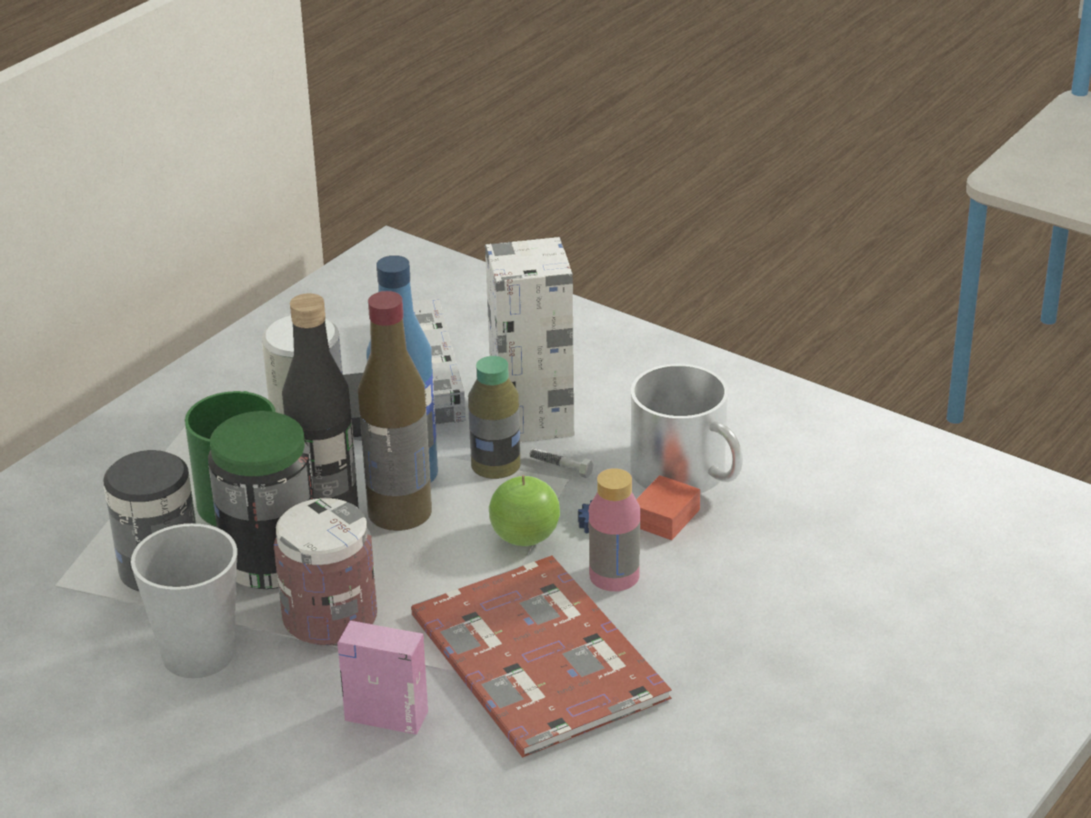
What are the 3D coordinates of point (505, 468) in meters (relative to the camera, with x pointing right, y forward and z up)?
(-0.038, 2.030, -0.056)

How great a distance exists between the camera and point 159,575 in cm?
181.6

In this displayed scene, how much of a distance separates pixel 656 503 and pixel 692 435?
72mm

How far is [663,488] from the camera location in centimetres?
197.9

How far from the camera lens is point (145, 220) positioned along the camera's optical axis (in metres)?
2.28

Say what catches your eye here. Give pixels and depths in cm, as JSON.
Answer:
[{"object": "cup", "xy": [192, 611], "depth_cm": 175.9}, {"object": "jar", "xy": [257, 486], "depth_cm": 183.3}]

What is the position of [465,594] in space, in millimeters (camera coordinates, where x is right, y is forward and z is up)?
(-70, 1878, -163)

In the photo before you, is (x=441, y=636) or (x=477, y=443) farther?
(x=477, y=443)

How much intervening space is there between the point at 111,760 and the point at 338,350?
19.34 inches

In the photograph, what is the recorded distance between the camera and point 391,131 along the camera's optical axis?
458.6 cm

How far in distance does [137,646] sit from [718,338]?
7.139ft

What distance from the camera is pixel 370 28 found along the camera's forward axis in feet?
16.46

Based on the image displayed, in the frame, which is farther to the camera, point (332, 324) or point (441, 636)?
point (332, 324)

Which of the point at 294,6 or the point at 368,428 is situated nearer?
the point at 368,428

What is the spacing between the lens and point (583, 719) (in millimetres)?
1745

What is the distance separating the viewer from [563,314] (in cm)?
201.1

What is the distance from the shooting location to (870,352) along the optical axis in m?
3.85

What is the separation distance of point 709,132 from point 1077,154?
3.968 ft
